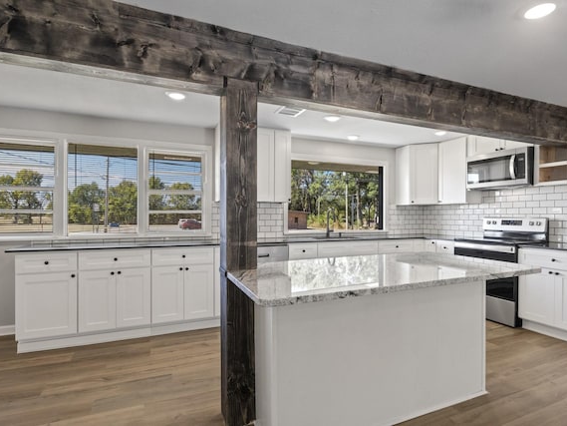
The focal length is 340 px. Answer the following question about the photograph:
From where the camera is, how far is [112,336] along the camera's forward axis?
3489mm

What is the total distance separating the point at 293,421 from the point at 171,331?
7.64 feet

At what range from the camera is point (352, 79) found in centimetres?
241

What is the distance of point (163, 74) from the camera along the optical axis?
1.91 m

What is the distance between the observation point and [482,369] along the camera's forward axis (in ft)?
7.67

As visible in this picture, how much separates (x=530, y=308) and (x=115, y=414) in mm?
4000

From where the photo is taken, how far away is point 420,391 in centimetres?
211

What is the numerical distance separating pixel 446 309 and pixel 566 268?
2.06 m

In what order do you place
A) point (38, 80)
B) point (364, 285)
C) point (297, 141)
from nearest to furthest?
point (364, 285)
point (38, 80)
point (297, 141)

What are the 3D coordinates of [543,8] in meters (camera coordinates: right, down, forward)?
(1.36, -1.07, 1.75)

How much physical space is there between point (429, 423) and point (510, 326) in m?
2.40

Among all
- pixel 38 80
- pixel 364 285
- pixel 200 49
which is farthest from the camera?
pixel 38 80

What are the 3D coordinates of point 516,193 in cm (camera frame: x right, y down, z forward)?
(297, -25, 429)

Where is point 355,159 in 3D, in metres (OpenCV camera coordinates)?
(1.10, -0.82, 5.20)

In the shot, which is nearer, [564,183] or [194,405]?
[194,405]

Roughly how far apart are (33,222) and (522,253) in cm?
534

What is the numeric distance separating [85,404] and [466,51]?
3462 mm

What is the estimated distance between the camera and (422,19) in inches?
73.7

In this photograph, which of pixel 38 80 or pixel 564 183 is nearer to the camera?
pixel 38 80

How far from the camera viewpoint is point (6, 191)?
3688 mm

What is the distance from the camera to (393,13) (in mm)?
1826

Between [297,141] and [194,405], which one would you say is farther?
[297,141]

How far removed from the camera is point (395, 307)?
2032mm
